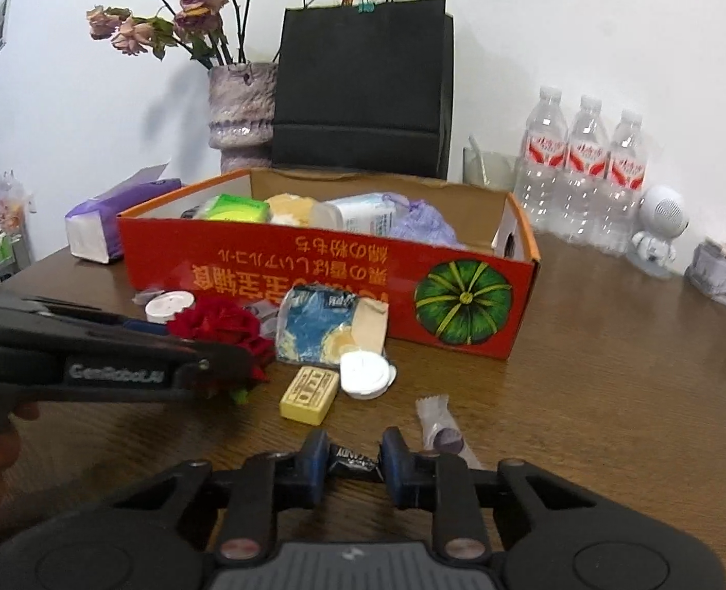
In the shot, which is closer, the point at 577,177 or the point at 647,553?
the point at 647,553

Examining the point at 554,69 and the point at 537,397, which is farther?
the point at 554,69

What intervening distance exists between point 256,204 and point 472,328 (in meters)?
0.185

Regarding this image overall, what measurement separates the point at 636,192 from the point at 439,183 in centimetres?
30.2

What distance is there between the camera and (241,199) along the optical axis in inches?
11.45

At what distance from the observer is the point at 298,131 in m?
0.522

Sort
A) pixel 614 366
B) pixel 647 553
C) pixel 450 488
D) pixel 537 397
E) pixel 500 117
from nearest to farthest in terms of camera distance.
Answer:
pixel 647 553 < pixel 450 488 < pixel 537 397 < pixel 614 366 < pixel 500 117

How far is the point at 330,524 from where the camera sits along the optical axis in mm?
130

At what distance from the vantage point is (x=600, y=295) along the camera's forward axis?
0.346 meters

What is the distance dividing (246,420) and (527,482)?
14.3 cm

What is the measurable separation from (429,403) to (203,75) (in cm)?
78.5

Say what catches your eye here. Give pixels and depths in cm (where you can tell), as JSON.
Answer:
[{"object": "small black candy wrapper", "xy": [353, 458]}, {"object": "yellow block", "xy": [308, 393], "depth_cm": 18.3}, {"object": "brown wood-grain desk", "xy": [611, 377], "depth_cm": 22.2}, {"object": "clear wrapped sweet", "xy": [441, 428]}, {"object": "black paper bag", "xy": [362, 81], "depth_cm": 46.6}, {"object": "white cap", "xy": [364, 374], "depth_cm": 19.8}]

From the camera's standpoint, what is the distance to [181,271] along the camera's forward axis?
27.7cm

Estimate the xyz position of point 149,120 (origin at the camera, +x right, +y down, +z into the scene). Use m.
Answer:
(-0.499, -0.436, 0.746)

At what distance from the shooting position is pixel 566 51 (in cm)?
42.5

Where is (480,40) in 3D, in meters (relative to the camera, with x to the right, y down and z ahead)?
(0.177, -0.393, 0.470)

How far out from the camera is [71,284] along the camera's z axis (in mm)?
325

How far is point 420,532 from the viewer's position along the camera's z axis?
128 mm
